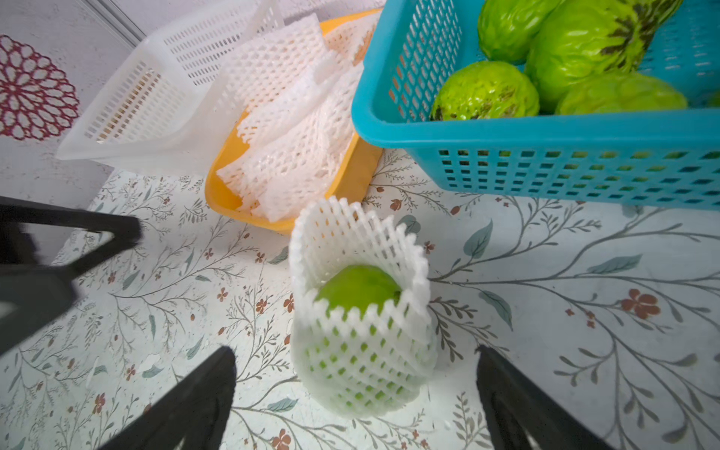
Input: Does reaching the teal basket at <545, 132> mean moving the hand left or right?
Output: Right.
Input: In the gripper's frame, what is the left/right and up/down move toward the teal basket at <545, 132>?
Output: 7.5 cm to the right / 7.2 cm up.
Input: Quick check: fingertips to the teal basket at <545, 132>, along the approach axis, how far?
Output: Roughly 4.3 cm.
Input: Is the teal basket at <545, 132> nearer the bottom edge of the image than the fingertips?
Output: No.
